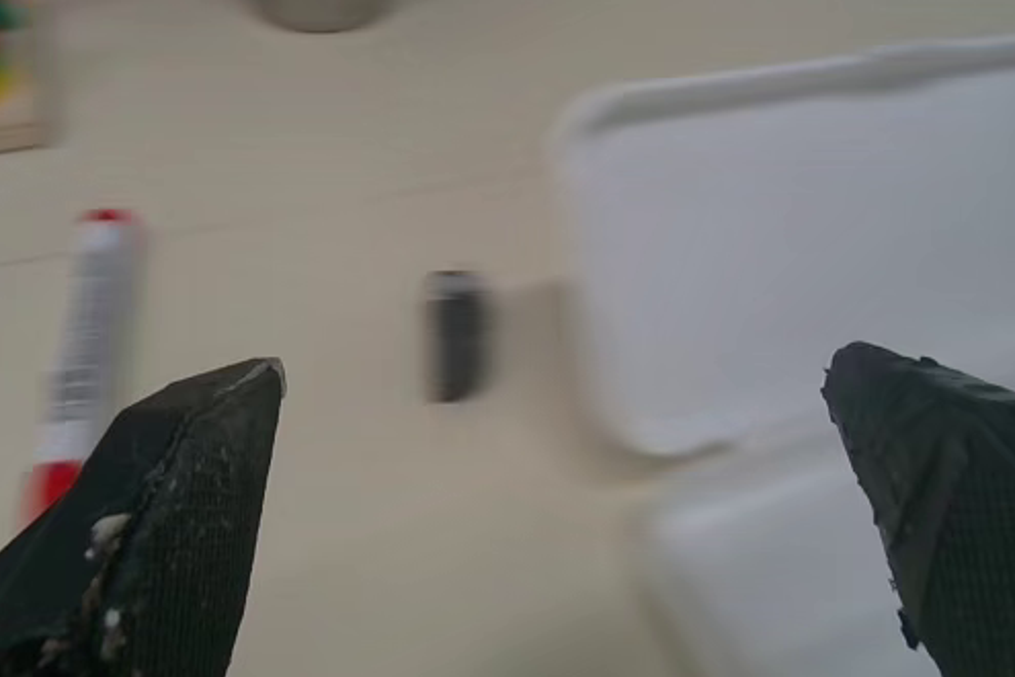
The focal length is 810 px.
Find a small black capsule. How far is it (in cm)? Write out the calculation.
Pixel: (456, 331)
Opposite edges: (459, 269), (459, 401)
Size in pixels = 401 - 269 = 132 px
Actual size ~ 3.7 cm
Distance from the camera = focal length * actual size / size in pixels = 810 * 3.7 / 132 = 22.7 cm
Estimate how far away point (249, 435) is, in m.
0.090
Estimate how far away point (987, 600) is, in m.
0.072
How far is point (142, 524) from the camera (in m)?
0.064
